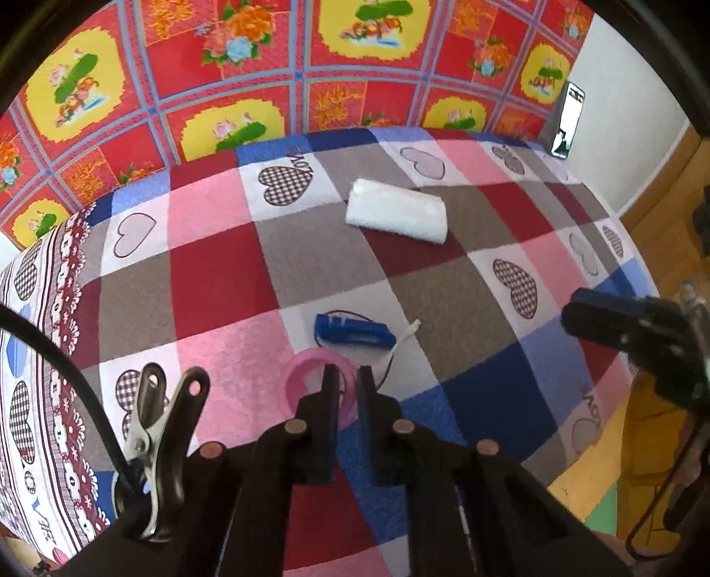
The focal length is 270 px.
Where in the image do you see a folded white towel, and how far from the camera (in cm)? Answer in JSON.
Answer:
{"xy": [396, 216], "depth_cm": 19.9}

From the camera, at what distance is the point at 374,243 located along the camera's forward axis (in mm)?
201

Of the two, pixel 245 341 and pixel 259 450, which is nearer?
pixel 259 450

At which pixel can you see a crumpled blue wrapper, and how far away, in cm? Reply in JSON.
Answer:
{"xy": [352, 331], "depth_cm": 16.4}

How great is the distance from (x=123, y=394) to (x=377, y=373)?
17.7cm

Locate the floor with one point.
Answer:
[581,479]

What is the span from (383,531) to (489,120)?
50.2cm

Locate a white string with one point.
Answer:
(406,333)

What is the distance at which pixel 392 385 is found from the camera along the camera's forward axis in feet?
0.519

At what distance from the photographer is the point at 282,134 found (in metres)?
0.260

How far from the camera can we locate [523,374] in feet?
0.539

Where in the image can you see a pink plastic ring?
(301, 377)

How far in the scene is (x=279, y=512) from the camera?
0.047 meters

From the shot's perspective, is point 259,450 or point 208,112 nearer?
point 259,450

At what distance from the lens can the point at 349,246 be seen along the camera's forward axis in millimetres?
199

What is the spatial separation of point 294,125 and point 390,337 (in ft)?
0.832

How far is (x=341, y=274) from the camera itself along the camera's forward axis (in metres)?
0.188

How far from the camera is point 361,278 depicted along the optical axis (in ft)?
0.616

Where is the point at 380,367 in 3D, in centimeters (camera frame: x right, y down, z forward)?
(2.1, 3.9, 16.2)

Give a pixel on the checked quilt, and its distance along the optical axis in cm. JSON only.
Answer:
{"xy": [221, 275], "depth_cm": 18.0}

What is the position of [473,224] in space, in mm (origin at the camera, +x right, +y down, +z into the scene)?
(117, -72, 222)

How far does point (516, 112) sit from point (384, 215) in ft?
1.185

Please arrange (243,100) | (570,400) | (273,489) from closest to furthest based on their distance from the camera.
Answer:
(273,489) < (570,400) < (243,100)
